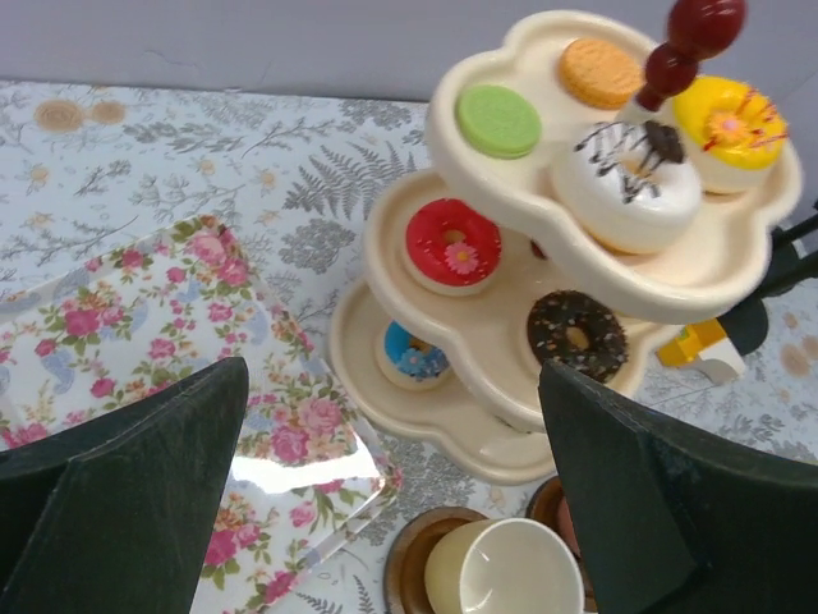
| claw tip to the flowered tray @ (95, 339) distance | 337 mm |
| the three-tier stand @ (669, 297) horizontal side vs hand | right |
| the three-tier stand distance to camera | 210 mm |
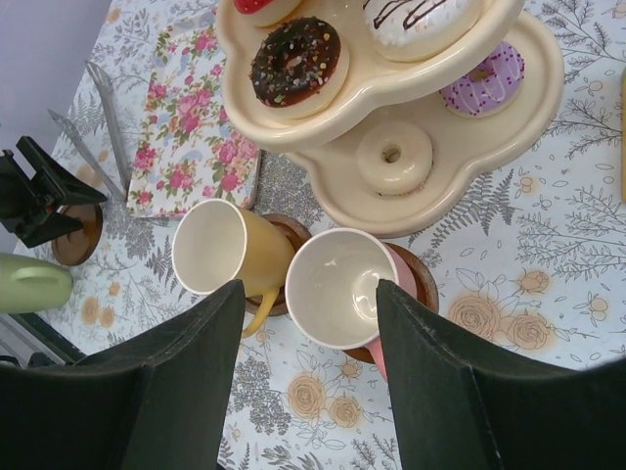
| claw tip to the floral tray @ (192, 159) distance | 406 mm |
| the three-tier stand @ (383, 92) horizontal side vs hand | right |
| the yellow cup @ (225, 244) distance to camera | 367 mm |
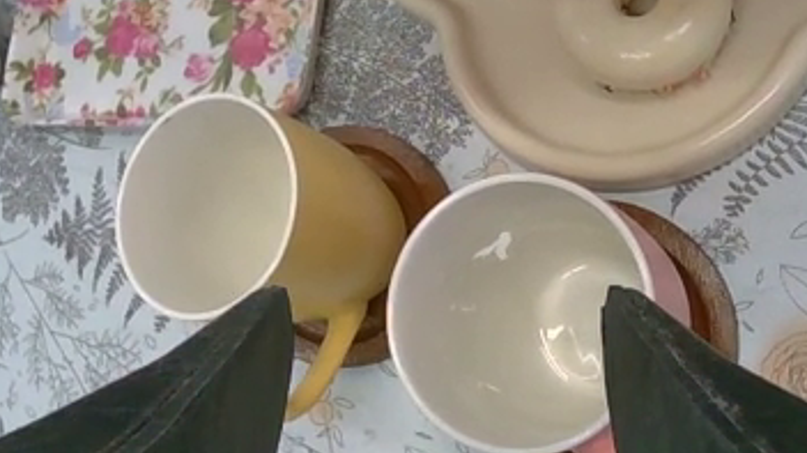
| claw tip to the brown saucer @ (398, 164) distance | 254 mm |
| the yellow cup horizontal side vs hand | left |
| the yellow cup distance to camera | 367 mm |
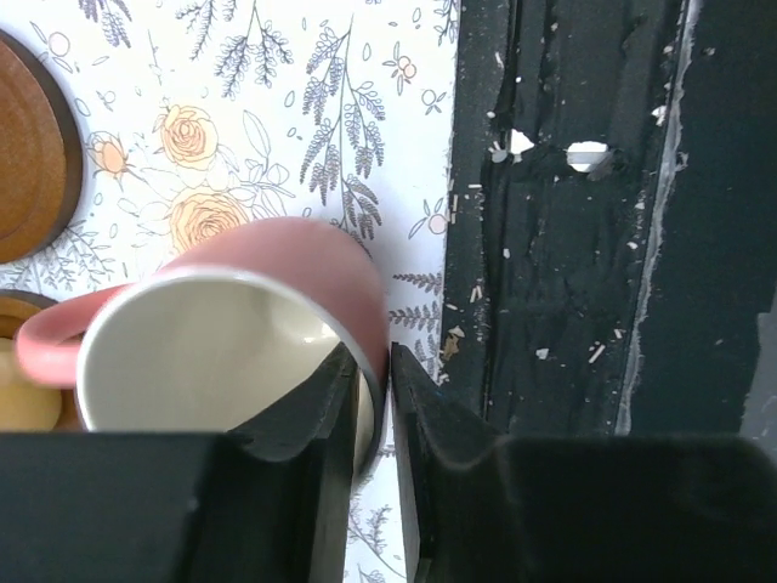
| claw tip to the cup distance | 67 mm |
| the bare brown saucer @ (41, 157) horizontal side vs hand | left |
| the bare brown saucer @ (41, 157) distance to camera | 205 mm |
